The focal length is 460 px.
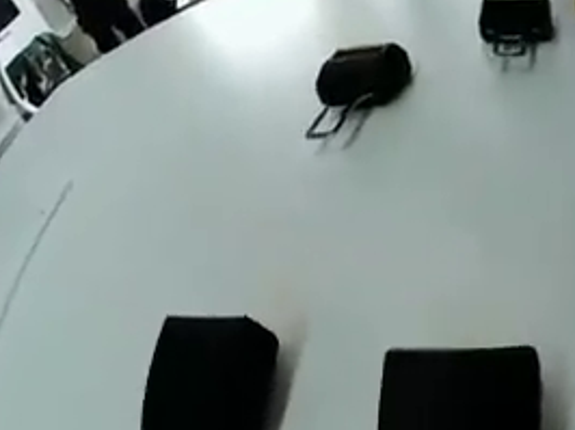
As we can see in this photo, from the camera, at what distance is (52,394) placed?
26.7cm

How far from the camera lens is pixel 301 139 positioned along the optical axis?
290mm

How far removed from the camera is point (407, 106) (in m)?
0.265

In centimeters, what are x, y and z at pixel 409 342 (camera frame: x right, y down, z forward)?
(4.7, 4.9, 16.8)

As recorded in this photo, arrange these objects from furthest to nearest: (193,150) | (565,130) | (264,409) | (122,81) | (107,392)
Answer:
(122,81)
(193,150)
(107,392)
(565,130)
(264,409)

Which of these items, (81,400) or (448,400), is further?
(81,400)

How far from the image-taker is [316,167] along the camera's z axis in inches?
10.38

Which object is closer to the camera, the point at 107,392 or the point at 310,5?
the point at 107,392

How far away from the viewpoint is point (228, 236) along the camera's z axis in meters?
0.262

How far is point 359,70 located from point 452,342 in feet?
0.589

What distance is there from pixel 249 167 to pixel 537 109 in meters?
0.175

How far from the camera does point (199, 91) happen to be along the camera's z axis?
1.405 feet

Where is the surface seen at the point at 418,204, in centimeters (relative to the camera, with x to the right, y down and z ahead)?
(6.1, -0.6, 21.1)

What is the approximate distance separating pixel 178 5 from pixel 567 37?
307.4cm

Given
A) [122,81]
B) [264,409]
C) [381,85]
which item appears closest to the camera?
[264,409]

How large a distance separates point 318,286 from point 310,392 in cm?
5.0

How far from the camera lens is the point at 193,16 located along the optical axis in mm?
705

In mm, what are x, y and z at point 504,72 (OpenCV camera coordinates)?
(125, -94, 253)

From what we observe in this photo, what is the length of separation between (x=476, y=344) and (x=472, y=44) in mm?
224

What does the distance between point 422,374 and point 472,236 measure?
0.082 meters

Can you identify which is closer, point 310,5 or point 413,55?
point 413,55

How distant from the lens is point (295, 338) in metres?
0.195

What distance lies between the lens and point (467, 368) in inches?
4.68
